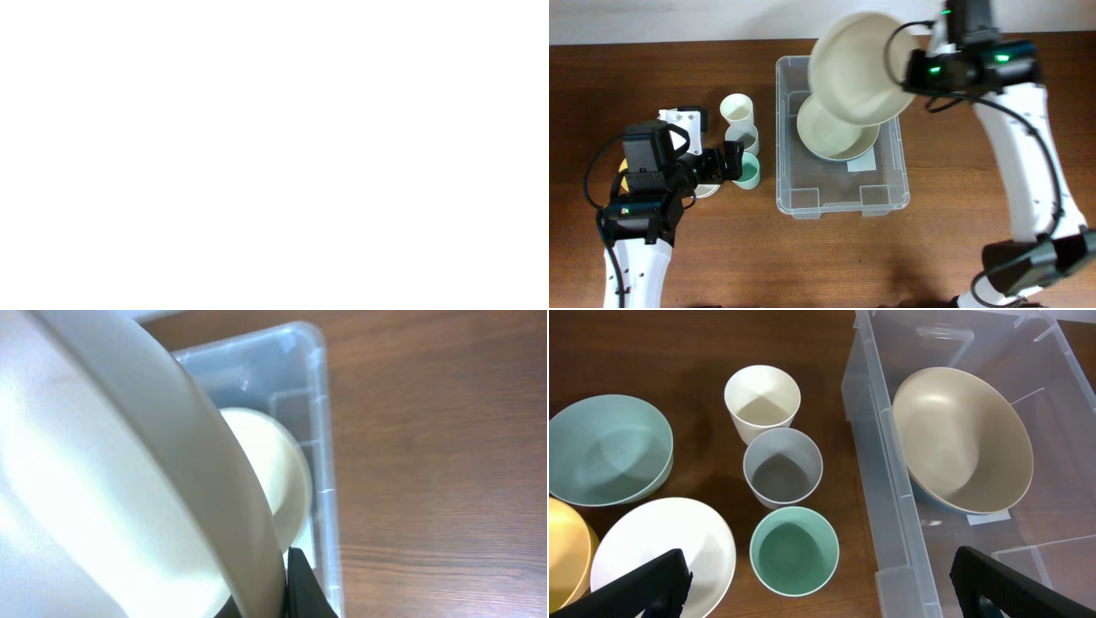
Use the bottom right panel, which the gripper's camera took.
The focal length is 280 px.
Input: how far is the grey cup at (783, 468) off the gripper centerline, left or right?
Options: right 5.0 cm | left 5.0 cm
Output: left 5.0 cm
Input: I need to know which of the pale green bowl at (605, 446) and the green cup at (795, 549) is closer to the gripper fingertips.
Options: the green cup | the pale green bowl
Output: the green cup
Input: Robot self-check: advance 9 cm in gripper direction; still short of the orange bowl at (566, 554)?
Options: No | Yes
Output: Yes
Input: Is the orange bowl at (566, 554) to the gripper's left or to its right?
Options: right | left
Output: left
Input: the cream cup at (763, 400) less than 10 cm from the end effector fingertips
Options: Yes | No
Output: No
Input: How deep is the grey cup at (783, 468) relative to the fingertips, in the gripper's pointing direction?
Options: 23.8 cm | 38.7 cm
Output: 23.8 cm
